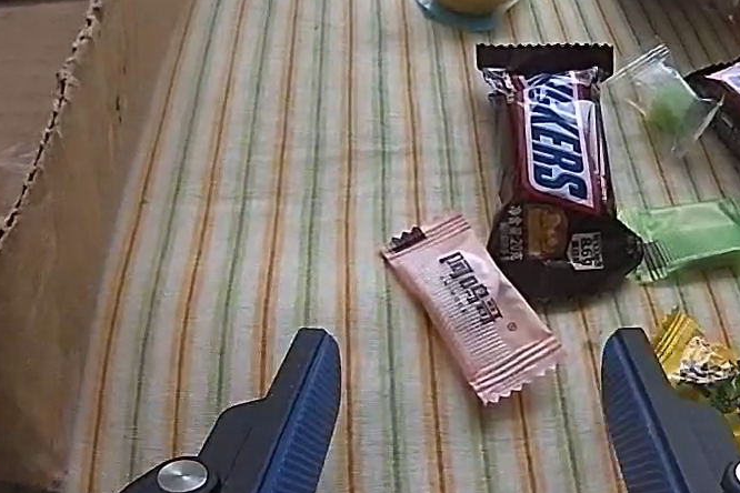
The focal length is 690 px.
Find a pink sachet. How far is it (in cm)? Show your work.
Location: (475, 307)
Edge pixels: (435, 328), (508, 280)
Size in the image = √((508 − 435)² + (328 − 280)²) = 87 px
Real size ≈ 2.0 cm
Depth = focal length × real size / size in the image = 690 × 2.0 / 87 = 15.9 cm
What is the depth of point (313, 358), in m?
0.108
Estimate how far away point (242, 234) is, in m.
0.161
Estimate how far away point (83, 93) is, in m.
0.112
